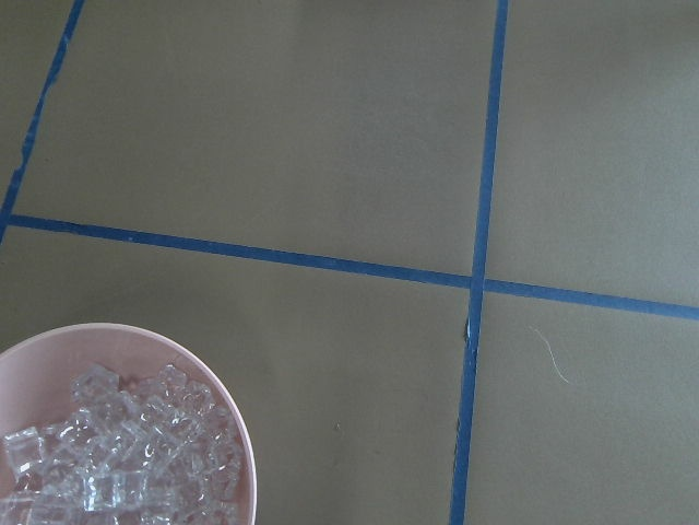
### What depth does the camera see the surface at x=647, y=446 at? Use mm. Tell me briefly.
374 mm from the camera.

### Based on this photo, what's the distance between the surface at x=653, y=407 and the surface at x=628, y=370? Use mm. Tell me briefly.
Roughly 32 mm.

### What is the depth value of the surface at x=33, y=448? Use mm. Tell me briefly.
Maybe 339 mm.

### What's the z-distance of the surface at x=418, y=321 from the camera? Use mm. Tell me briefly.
That's 400 mm.

